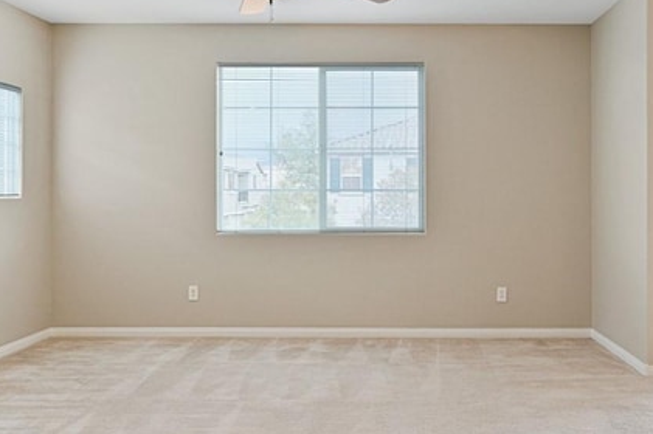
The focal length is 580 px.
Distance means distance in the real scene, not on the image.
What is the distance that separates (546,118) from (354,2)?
72.6 inches

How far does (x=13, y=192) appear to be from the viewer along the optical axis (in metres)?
4.71

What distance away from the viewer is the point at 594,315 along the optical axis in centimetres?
461

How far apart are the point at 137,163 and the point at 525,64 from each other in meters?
3.32

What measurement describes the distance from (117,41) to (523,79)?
3377 millimetres

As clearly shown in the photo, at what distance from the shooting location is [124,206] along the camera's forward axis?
5.03 metres

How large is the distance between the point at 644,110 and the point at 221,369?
10.9ft

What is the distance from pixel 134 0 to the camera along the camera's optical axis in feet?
14.2

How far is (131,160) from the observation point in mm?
5020

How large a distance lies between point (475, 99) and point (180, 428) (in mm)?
3241

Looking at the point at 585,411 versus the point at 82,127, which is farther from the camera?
the point at 82,127

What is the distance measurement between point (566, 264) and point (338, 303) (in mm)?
1917

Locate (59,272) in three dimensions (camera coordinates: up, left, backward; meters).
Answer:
(-0.44, 2.18, -5.13)

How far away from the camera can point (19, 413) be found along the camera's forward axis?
3393 millimetres

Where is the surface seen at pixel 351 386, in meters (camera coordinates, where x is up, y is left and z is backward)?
(-1.04, -0.16, -3.64)

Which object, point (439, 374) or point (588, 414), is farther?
point (439, 374)

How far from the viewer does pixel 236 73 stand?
4.91 metres

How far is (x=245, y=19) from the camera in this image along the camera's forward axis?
15.4 feet

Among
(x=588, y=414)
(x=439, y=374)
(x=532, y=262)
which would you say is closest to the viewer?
(x=588, y=414)

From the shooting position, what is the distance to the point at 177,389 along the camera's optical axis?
3688mm

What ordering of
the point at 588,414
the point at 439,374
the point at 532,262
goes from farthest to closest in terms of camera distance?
the point at 532,262, the point at 439,374, the point at 588,414

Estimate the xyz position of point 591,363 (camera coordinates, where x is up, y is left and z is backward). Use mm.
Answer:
(-1024, -1854, -3970)

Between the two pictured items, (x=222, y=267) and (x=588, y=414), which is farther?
(x=222, y=267)
